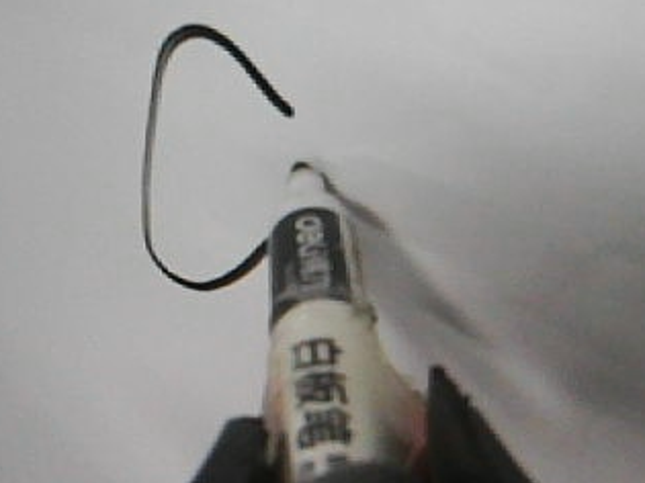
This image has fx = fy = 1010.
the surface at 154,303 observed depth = 27 cm
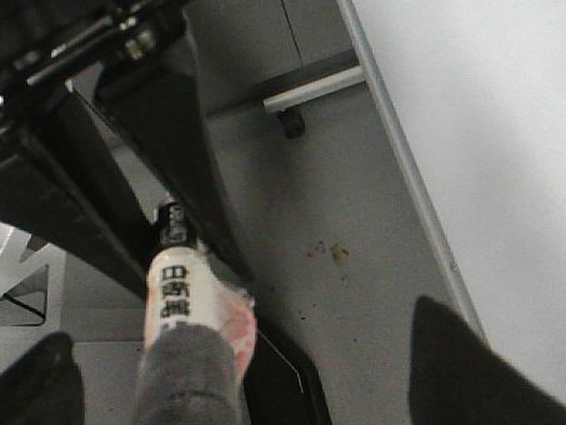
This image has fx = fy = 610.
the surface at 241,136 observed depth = 133 cm
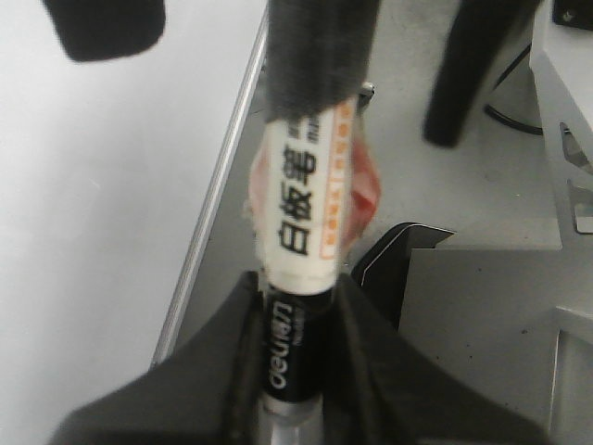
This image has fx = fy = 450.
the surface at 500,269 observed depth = 61 cm
